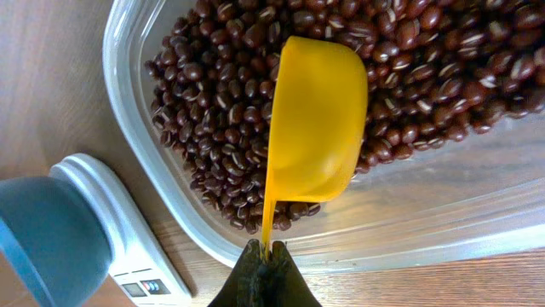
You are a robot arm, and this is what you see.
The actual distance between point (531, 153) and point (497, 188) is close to 0.7 inches.
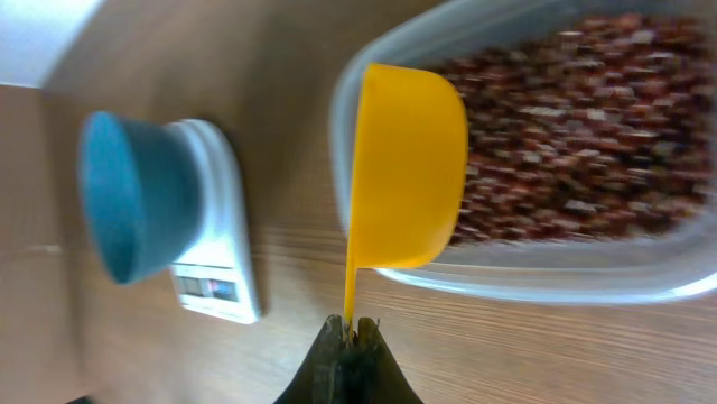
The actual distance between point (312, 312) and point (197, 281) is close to 6.8 inches.
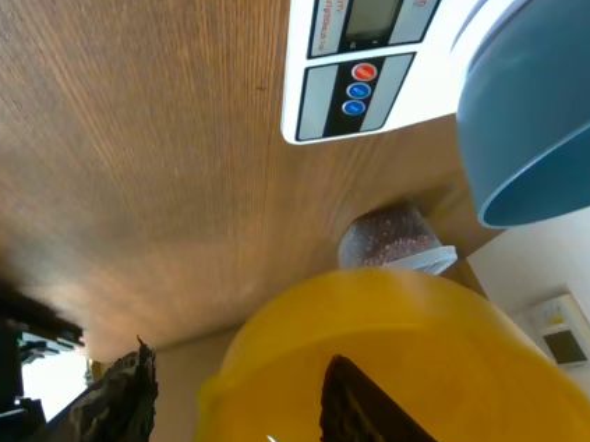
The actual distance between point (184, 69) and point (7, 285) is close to 11.0 inches.
